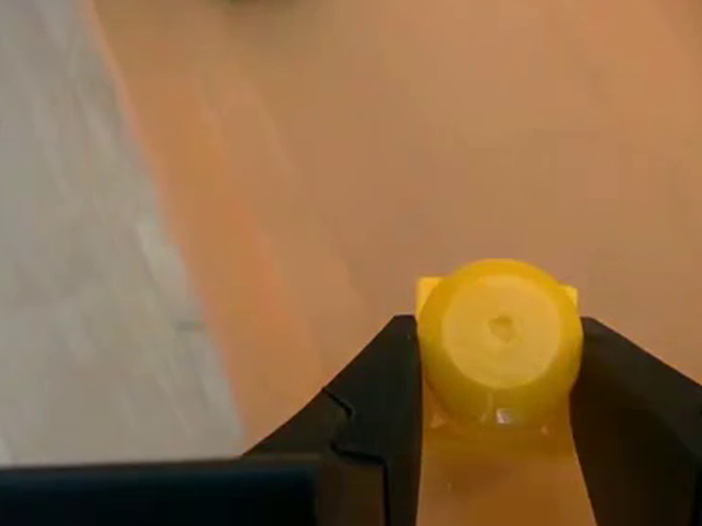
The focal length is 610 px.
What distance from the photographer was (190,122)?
0.18m

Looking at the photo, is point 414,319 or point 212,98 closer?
point 414,319

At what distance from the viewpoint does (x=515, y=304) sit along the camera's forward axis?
90 mm

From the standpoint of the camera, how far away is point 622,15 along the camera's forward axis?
0.593 ft

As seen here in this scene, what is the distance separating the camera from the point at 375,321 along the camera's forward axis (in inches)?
6.45

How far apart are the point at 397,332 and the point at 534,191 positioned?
0.300 ft

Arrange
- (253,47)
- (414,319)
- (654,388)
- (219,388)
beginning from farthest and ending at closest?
(253,47), (219,388), (414,319), (654,388)

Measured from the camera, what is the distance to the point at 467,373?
88mm

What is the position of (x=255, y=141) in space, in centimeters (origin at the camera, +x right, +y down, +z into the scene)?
(-2.7, -3.5, 17.8)

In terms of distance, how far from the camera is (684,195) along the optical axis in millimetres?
166

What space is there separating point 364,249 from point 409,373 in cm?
9.0

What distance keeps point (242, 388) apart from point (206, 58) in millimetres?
97

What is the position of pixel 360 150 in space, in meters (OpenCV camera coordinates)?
(0.003, -0.033, 0.175)

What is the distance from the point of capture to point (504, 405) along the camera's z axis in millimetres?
87

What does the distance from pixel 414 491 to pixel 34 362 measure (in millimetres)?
130

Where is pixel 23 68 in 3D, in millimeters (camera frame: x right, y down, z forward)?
(-94, -57, 188)

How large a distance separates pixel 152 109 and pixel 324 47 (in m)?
0.05

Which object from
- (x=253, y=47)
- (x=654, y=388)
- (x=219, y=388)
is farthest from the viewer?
(x=253, y=47)

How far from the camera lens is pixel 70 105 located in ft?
0.60

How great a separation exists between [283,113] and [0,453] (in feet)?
0.37

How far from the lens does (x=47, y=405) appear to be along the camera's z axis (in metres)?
0.17

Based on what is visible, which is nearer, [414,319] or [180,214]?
[414,319]
